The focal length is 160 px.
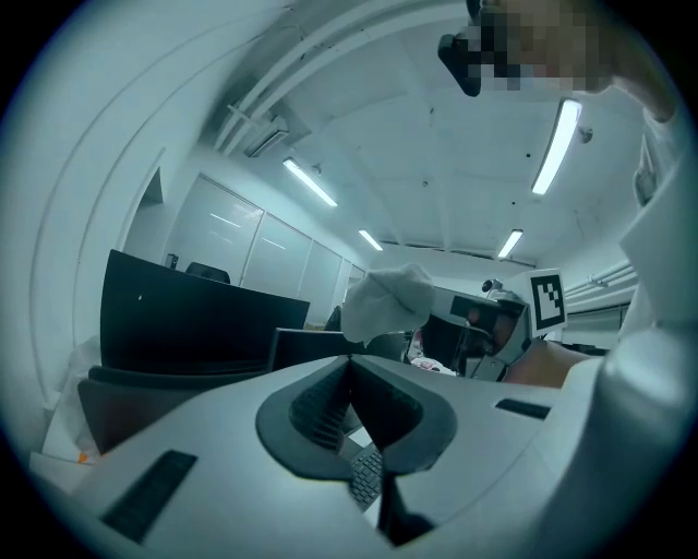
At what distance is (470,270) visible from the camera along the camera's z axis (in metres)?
4.13

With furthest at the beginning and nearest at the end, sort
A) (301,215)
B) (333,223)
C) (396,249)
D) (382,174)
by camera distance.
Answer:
(396,249) → (333,223) → (301,215) → (382,174)

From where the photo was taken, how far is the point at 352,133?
6.677 ft

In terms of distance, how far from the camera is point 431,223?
3.84 metres

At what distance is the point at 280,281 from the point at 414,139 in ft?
10.56

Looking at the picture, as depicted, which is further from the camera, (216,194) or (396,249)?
(396,249)

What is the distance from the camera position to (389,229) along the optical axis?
15.536 feet

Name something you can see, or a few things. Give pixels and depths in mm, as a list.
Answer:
- cloth (389,302): 186 mm

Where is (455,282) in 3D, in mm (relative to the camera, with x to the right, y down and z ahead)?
(3079, 159, 4252)

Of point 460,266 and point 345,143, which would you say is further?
point 460,266

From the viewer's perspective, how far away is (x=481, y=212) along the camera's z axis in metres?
2.73

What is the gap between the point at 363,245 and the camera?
207.48 inches

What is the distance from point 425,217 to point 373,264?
7.930 ft

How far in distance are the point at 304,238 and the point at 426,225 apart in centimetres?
309.1

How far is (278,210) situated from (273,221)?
234mm

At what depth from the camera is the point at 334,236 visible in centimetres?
409.4

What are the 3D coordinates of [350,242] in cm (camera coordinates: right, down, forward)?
(7.8, -97.1, 467.5)

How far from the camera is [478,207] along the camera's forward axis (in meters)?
2.66
